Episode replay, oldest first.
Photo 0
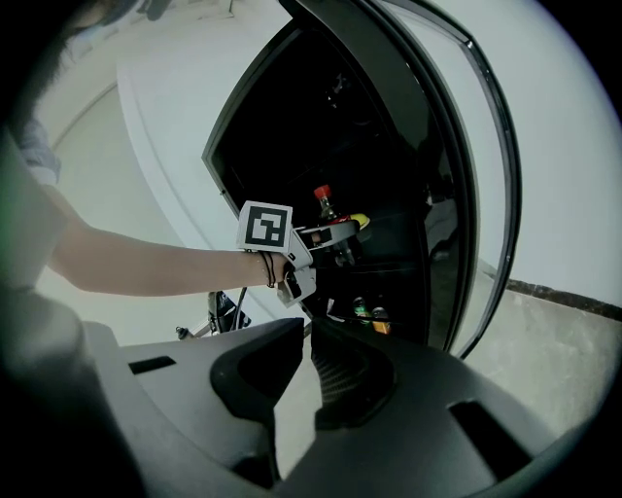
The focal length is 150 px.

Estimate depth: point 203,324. 0.855 meters
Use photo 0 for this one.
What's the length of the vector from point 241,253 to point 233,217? 0.595 meters
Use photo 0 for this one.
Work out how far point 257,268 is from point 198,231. 0.658 meters
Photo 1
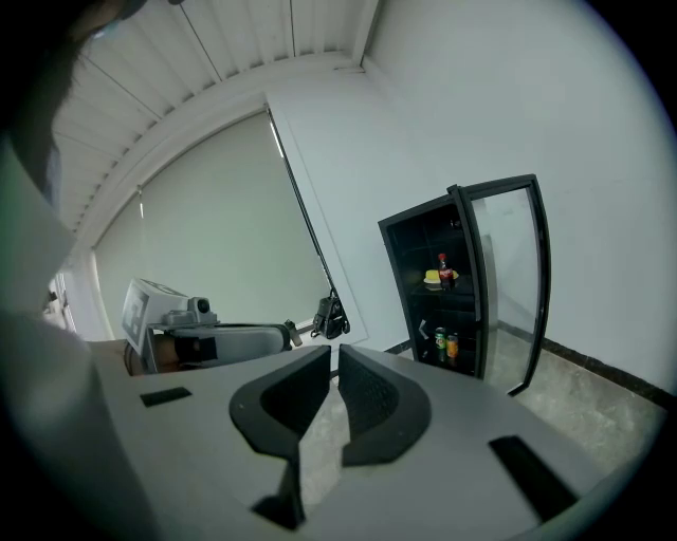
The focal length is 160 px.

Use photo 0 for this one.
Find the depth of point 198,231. 0.617 meters
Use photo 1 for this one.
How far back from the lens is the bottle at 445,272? 0.606 meters
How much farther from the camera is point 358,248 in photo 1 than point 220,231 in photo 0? 0.466 meters
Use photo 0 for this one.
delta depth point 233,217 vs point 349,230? 0.432 meters
